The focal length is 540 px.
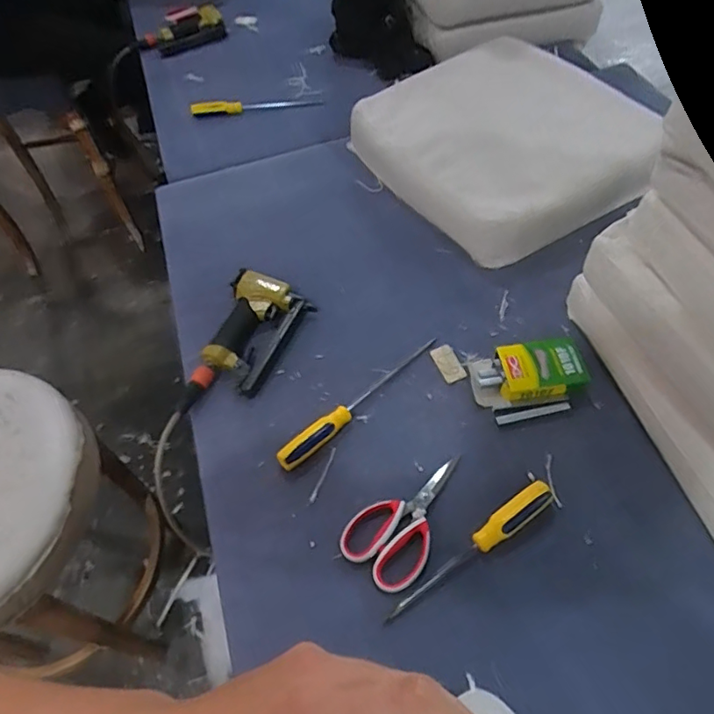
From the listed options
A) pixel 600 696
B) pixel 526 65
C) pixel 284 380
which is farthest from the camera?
pixel 526 65

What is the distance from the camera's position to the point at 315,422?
74.0 centimetres

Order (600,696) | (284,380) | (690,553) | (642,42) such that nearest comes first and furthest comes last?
(600,696) < (690,553) < (284,380) < (642,42)

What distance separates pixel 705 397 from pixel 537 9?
3.728 ft

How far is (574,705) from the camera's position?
1.863 ft

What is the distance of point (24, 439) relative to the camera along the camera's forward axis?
86.1 centimetres

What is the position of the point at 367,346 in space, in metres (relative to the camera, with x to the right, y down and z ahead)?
(0.017, -0.016, 0.834)

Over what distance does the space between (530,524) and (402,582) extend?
170 millimetres

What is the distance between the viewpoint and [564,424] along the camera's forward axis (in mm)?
734

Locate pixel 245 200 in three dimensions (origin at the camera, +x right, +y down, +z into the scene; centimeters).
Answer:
(-23.0, -32.2, 111.1)

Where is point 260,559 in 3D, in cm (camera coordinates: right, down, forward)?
(-12.0, 25.3, 67.7)

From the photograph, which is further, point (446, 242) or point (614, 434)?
point (446, 242)

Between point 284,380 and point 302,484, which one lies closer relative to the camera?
point 302,484

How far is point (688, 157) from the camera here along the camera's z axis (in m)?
0.57

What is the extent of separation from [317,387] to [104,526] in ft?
3.77

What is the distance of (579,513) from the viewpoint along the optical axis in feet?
2.20

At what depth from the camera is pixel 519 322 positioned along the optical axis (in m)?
0.86

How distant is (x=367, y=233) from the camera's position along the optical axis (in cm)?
101.5

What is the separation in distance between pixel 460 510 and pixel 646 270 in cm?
37.3

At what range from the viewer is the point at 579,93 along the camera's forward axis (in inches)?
39.00

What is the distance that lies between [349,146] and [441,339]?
52.1 cm

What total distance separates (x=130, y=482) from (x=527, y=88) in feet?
4.01

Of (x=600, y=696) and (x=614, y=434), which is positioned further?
(x=614, y=434)
